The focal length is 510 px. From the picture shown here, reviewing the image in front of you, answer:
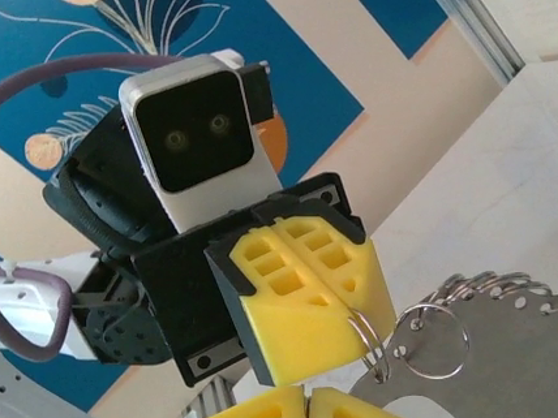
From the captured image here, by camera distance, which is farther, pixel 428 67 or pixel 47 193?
pixel 428 67

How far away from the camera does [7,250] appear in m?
0.754

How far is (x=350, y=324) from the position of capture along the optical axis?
14.9 centimetres

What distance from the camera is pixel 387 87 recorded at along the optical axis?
83.7cm

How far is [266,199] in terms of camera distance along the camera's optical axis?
21.9 cm

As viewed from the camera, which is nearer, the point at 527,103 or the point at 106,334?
the point at 106,334

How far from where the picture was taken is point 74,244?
0.772 meters

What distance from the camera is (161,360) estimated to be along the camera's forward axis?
31.9 cm

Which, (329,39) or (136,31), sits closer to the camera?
(136,31)

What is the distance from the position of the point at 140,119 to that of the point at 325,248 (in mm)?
79

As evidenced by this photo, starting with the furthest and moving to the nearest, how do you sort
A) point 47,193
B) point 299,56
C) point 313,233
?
point 299,56, point 47,193, point 313,233

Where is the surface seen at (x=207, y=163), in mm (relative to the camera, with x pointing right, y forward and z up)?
(-27, 203, 18)

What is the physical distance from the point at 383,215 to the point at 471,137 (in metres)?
0.194

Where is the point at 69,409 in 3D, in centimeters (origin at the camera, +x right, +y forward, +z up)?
(-20.0, 48.9, -19.2)

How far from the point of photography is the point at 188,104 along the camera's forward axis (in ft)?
0.620

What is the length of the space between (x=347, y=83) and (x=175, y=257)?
0.670m

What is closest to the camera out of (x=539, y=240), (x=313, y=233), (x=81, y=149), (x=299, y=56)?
(x=313, y=233)

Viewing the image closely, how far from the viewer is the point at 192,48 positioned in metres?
0.758

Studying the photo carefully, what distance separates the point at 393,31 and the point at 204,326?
724mm

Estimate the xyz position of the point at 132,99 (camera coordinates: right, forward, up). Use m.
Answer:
(-0.050, 0.181, 0.038)

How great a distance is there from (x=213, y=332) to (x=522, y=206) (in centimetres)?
48.9

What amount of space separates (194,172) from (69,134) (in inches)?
23.86

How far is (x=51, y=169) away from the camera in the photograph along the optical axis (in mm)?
745
